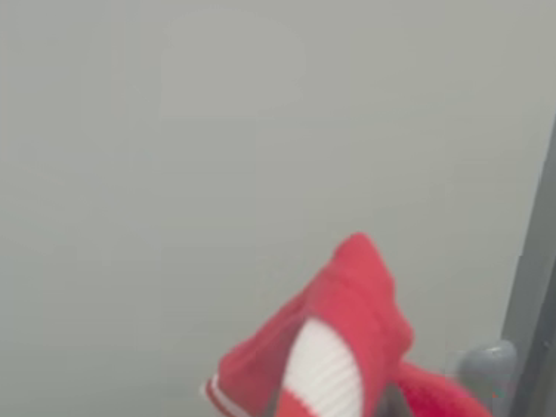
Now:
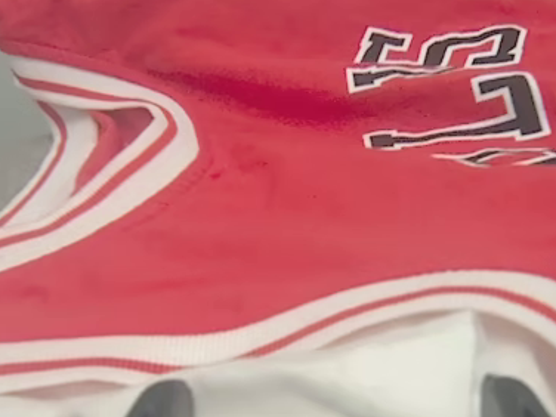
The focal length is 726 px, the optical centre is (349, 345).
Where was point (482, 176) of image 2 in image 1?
out of view
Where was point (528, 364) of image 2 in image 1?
out of view
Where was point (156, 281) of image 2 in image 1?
out of view
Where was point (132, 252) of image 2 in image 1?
out of view
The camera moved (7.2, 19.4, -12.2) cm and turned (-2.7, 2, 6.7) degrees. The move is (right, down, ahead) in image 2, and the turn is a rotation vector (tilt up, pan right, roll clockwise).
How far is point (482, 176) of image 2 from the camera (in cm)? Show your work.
Match in image 1: out of view, so can't triangulate
Depth by eye: about 19.2 cm
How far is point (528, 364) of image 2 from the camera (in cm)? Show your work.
Match in image 1: out of view, so can't triangulate
Depth by eye: about 12.5 cm
